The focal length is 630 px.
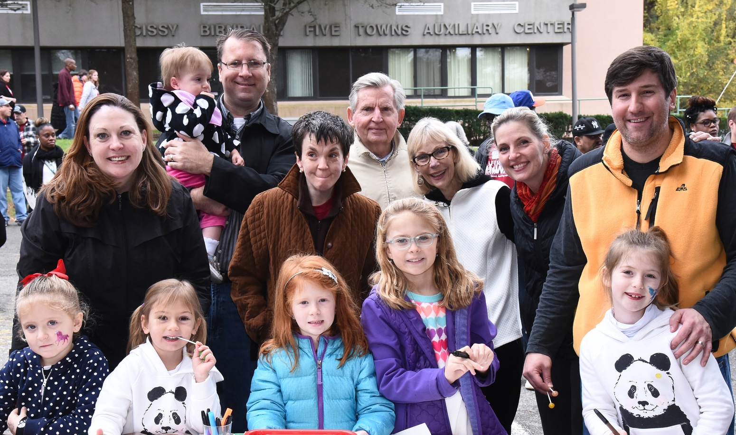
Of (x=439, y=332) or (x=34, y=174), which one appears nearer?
(x=439, y=332)

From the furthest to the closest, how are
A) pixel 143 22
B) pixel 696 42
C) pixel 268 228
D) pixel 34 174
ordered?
pixel 696 42
pixel 143 22
pixel 34 174
pixel 268 228

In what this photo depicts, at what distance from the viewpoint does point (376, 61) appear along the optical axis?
26.3 m

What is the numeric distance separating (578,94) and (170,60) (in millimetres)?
26275

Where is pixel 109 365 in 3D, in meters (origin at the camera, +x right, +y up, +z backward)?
(-1.28, -0.73, -3.10)

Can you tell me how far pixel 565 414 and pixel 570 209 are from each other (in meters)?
1.13

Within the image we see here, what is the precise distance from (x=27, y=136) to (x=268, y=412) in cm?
1440

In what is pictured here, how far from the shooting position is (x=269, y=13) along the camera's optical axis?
22672 mm

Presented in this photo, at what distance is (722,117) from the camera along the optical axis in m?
26.5

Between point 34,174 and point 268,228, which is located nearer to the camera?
point 268,228

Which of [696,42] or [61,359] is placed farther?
[696,42]

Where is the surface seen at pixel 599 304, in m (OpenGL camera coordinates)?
(1.05, -0.39, -2.82)

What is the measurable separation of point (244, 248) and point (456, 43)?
81.7 feet

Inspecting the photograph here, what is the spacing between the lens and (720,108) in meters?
28.5

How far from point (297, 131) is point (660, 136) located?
1.69 meters

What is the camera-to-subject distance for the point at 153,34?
24.5 m

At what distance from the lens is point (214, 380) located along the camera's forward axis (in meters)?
2.89

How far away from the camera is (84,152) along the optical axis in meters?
2.99

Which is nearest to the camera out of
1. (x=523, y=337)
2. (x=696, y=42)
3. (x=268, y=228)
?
(x=268, y=228)

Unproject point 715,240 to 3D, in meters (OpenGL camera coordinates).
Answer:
(1.46, -0.10, -2.62)

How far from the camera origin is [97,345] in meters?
3.06

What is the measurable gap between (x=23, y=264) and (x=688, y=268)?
2972mm

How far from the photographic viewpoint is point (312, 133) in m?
3.09
